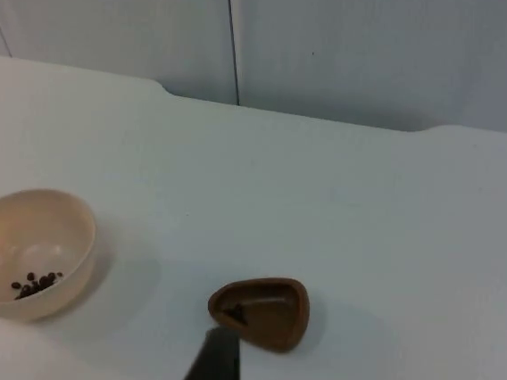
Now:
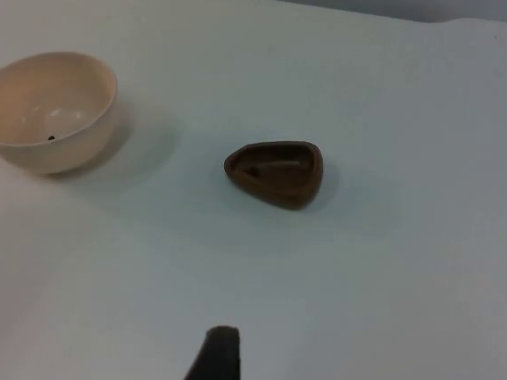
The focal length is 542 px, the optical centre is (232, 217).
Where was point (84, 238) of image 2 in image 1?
out of view
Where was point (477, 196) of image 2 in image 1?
[468, 335]
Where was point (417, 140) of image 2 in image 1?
[402, 268]
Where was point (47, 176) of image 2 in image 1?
[25, 320]
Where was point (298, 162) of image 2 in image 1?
[283, 300]
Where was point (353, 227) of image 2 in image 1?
[344, 376]
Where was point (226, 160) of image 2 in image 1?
[210, 299]
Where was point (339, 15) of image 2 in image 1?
[318, 123]
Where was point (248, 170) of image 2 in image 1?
[233, 311]
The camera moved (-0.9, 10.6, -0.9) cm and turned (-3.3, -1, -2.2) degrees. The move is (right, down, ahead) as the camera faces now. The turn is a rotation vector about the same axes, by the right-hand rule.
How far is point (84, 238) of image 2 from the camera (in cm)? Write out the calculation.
Match in image 1: out of view, so can't triangulate
Estimated depth: about 50.5 cm
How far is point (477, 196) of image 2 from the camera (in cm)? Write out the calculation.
Match in image 1: (468, 335)
Lens distortion: small
Corrected for the turn = (468, 335) rotated by (3.3, 1, 2.2) degrees = (472, 313)
Parallax in y = 313 - 196 = 117 px
Pixels from centre = 313 - 217 = 96 px
Depth = (focal length * move down - pixels from centre * move ahead) / parallax = (542 * 10.6 - 96 * (-0.9)) / 117 = (5745.2 - (-86.4)) / 117 = 5831.6 / 117 = 49.8 cm
